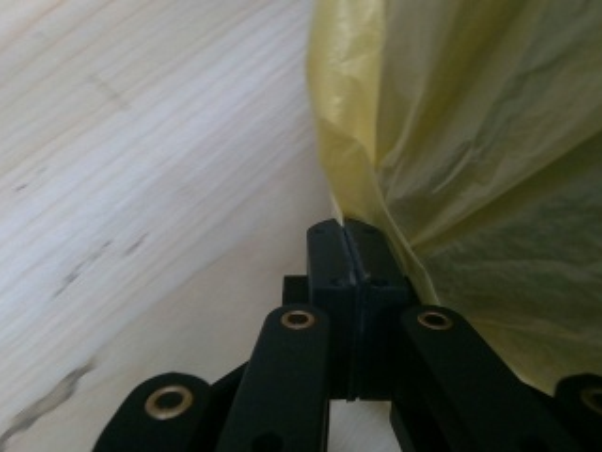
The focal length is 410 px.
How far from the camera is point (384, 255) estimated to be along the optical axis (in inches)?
3.67

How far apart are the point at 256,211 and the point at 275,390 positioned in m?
0.083

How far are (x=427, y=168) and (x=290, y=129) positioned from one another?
0.165 ft

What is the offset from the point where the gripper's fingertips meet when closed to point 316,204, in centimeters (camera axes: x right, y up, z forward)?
(-0.5, 1.5, 1.9)

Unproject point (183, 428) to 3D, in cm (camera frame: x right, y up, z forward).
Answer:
(-1.5, -2.7, 5.4)

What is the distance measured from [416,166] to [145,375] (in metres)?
0.102

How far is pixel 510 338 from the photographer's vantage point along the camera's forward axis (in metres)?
0.122

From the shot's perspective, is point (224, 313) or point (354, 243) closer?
point (354, 243)

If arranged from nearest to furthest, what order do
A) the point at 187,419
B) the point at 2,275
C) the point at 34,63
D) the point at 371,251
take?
the point at 187,419 → the point at 371,251 → the point at 2,275 → the point at 34,63

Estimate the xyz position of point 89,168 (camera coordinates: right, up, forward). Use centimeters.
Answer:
(-6.8, 1.8, 13.2)

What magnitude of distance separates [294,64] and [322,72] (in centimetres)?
3.0

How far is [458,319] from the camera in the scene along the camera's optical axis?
0.074 m

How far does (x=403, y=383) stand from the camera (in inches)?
2.96

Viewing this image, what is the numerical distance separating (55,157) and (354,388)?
116 mm

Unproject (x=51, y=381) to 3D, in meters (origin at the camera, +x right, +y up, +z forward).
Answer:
(-0.068, -0.042, 0.111)

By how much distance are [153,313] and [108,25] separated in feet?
0.354

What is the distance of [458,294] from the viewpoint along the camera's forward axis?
0.125m

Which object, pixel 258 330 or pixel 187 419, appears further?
pixel 258 330

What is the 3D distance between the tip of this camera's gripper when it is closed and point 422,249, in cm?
2.9

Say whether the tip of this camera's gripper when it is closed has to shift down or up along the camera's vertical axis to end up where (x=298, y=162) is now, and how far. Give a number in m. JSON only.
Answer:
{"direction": "up", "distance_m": 0.030}

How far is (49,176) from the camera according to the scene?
0.424 feet

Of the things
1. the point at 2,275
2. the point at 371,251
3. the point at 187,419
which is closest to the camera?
the point at 187,419

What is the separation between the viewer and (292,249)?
0.133 metres

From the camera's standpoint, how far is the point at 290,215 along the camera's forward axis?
136mm

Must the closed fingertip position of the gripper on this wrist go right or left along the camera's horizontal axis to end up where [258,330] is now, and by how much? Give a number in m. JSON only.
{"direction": "left", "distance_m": 0.023}

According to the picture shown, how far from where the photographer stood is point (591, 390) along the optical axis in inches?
2.36

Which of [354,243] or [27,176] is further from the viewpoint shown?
[27,176]
